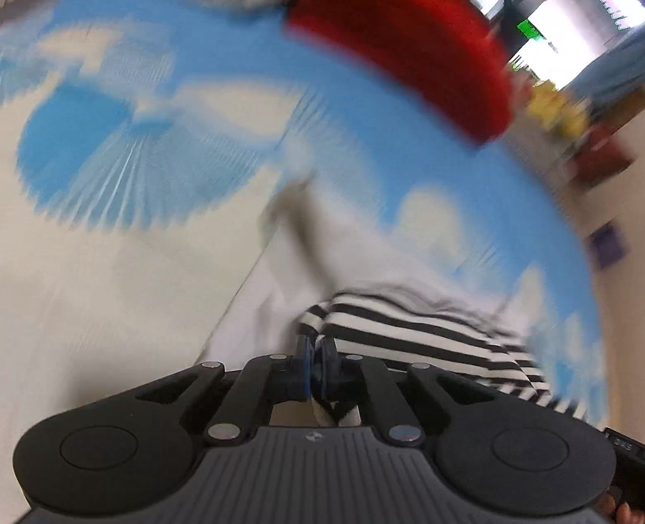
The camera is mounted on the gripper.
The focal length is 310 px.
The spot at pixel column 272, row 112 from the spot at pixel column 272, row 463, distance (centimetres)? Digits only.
31.6
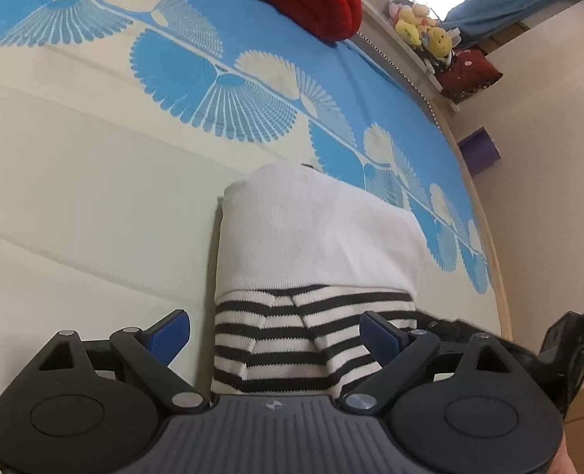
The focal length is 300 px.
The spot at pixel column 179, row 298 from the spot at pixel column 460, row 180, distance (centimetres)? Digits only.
124.1
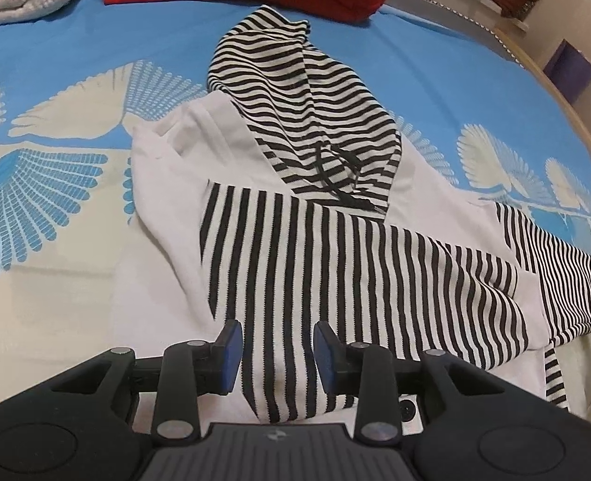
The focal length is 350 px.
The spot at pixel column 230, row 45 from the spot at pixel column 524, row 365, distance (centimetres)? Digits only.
55.4
